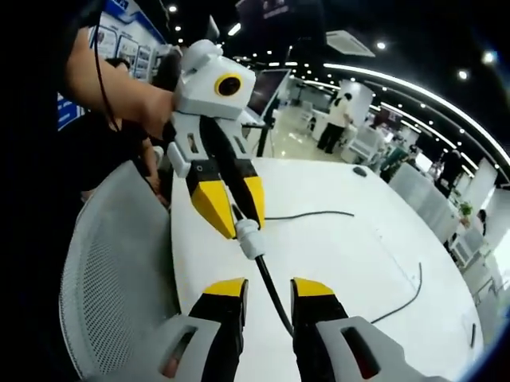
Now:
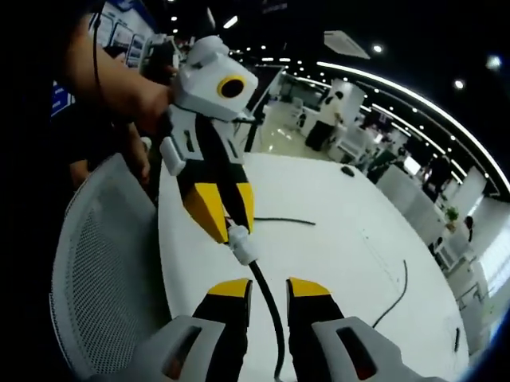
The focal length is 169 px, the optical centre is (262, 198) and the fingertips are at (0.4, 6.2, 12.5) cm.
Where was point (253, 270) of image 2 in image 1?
[259, 266]
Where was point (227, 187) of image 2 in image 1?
[234, 183]
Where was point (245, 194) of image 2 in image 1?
[253, 189]
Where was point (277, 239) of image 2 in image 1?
[289, 238]
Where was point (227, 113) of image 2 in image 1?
[229, 110]
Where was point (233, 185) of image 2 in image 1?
[241, 181]
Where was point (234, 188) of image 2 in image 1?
[242, 183]
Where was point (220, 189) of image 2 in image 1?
[226, 185]
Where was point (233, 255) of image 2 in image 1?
[241, 250]
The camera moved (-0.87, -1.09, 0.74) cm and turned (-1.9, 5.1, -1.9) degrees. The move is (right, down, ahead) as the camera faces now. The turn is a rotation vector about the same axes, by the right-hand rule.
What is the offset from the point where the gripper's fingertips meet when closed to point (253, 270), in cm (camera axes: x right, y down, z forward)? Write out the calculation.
Same point in image 1: (259, 266)
Lens distortion: too large to triangulate
Depth ≈ 11.8 cm
Right of the camera ≈ -0.7 cm
Down from the camera ≈ 5.4 cm
Offset = (right, down, depth) - fingertips = (-0.7, 5.4, 11.8) - (0.4, 6.2, 12.5) = (-1.1, -0.8, -0.7) cm
Between the fingers? yes
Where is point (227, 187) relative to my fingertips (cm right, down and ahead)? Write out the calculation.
Same point in image 1: (234, 183)
Lens distortion: small
With the camera's turn undone = (234, 183) rotated by (1.9, -5.1, 1.9) degrees = (219, 176)
Shift in y = 176 - 187 = -11 px
Pixels from centre = 176 - 198 = -22 px
Depth = (focal length · move down - pixels from centre · move ahead) / shift = (169 · (-1.09) - (-22) · 0.74) / (-11) = (-184.21 - (-16.28)) / (-11) = -167.93 / (-11) = 15.3 cm
Right of the camera = (x - centre x) · depth / focal length = (227 - 262) · 15.3 / 169 = -3.2 cm
Down from the camera = (y - centre y) · depth / focal length = (187 - 198) · 15.3 / 169 = -1.0 cm
Offset = (right, down, depth) - fingertips = (-3.2, -1.0, 15.3) - (0.4, 6.2, 12.5) = (-3.6, -7.2, 2.8) cm
Between the fingers? no
